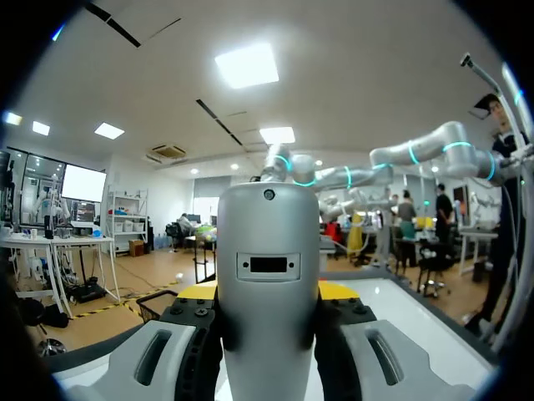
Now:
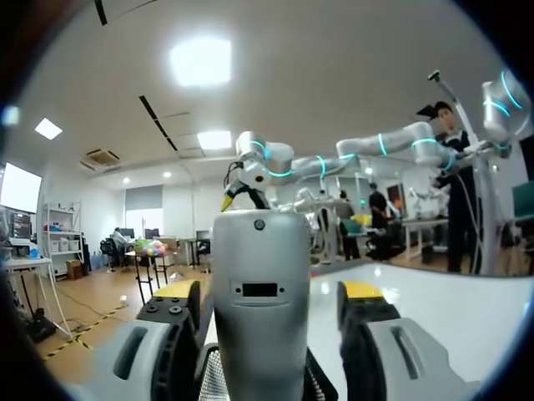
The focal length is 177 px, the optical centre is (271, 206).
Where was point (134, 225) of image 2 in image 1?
[201, 212]
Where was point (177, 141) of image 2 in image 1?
[241, 137]
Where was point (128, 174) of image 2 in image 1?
[196, 165]
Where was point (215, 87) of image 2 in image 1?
[268, 87]
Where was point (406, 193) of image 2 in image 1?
[469, 197]
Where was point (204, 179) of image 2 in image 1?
hidden
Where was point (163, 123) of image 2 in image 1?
[225, 121]
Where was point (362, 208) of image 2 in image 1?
[426, 210]
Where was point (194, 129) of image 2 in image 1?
[256, 126]
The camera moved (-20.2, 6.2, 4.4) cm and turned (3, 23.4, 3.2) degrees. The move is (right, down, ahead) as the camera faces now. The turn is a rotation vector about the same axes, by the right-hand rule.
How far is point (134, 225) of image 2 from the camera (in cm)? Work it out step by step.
In image 1: (201, 212)
Lens distortion: too large to triangulate
Depth ~ 411.1 cm
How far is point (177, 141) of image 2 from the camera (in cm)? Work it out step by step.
In image 1: (241, 137)
Lens distortion: too large to triangulate
Depth ~ 281.8 cm
